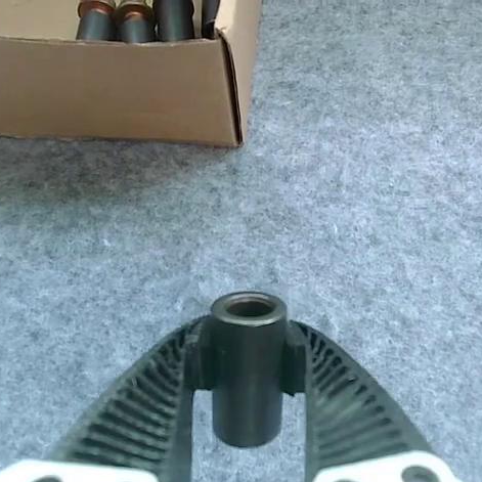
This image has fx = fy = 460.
How wide is the black cylindrical metal sleeve @ (x=247, y=322) from the gripper's point of view?
Answer: About 1.6 cm.
Figure out whether the black cylindrical metal sleeve @ (x=247, y=322) or the box is nearer the camera.
Answer: The black cylindrical metal sleeve.
The black cylindrical metal sleeve @ (x=247, y=322) length?
Answer: About 3.9 cm.
What's the distance between the black cylindrical metal sleeve @ (x=247, y=322) and the box @ (x=40, y=82)?
Answer: About 13.1 cm.
